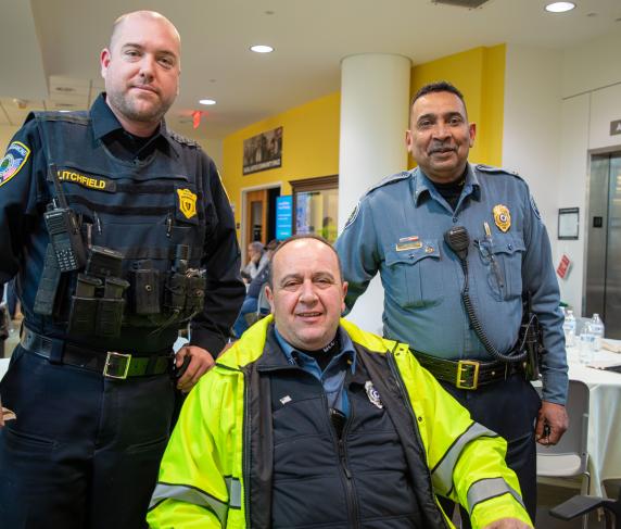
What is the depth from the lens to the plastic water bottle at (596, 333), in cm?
434.4
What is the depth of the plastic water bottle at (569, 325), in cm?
455.5
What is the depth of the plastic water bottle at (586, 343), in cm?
397.3
